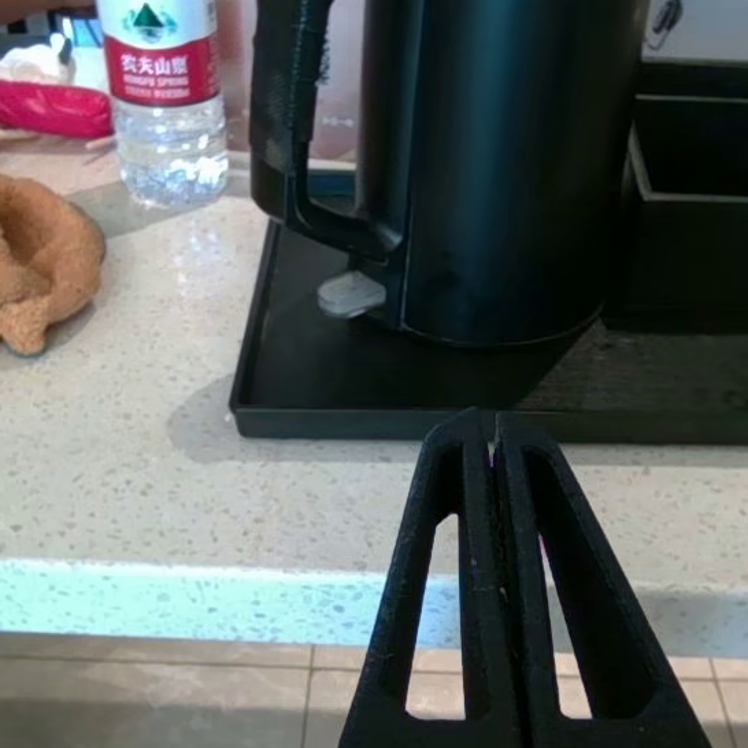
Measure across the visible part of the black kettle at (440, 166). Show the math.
Actual size ≈ 17.4 cm
Opposite edges: (252, 166), (624, 166)
Size in pixels = 624 − 252 = 372 px
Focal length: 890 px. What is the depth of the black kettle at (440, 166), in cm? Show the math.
Depth = focal length × actual size / size in pixels = 890 × 17.4 / 372 = 41.6 cm
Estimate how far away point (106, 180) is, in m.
0.579
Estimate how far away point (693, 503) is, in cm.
37.5
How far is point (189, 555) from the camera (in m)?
0.343
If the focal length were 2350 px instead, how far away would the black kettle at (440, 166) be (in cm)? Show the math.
Depth = focal length × actual size / size in pixels = 2350 × 17.4 / 372 = 109.9 cm
